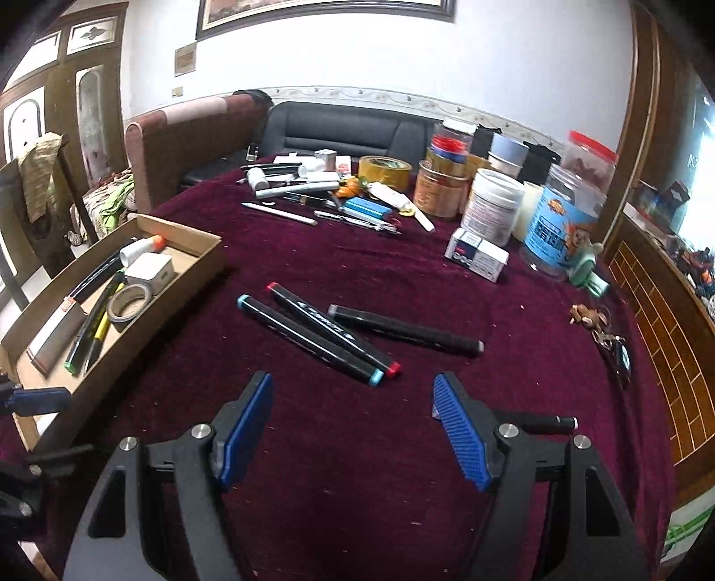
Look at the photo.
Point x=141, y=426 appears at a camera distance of 14.8 cm.
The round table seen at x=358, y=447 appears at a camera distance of 17.0 cm.
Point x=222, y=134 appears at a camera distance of 122.2 cm.
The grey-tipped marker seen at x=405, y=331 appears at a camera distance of 23.7 cm.
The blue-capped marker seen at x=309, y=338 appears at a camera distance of 22.0 cm.
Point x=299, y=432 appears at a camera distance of 17.3 cm.
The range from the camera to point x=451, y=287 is 30.8 cm.
